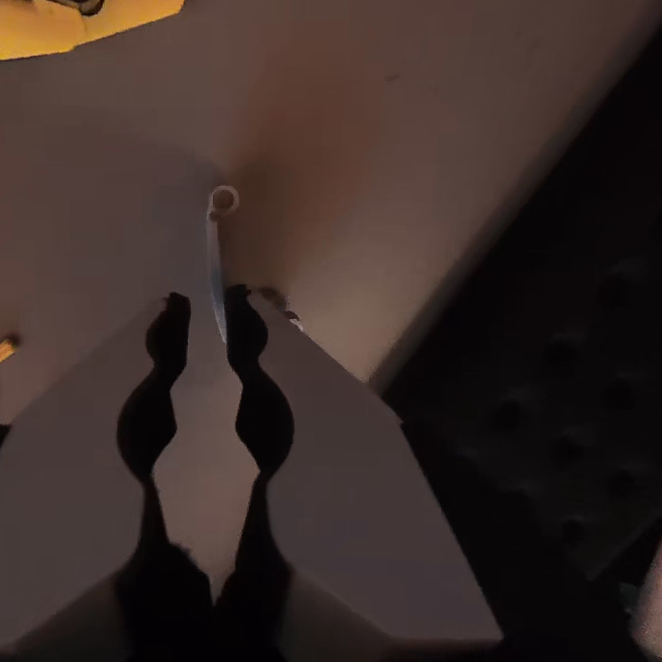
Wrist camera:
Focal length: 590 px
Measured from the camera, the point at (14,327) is 16.3 centimeters away.
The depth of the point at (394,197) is 17.8 centimeters.
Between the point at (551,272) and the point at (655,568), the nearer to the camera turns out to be the point at (551,272).
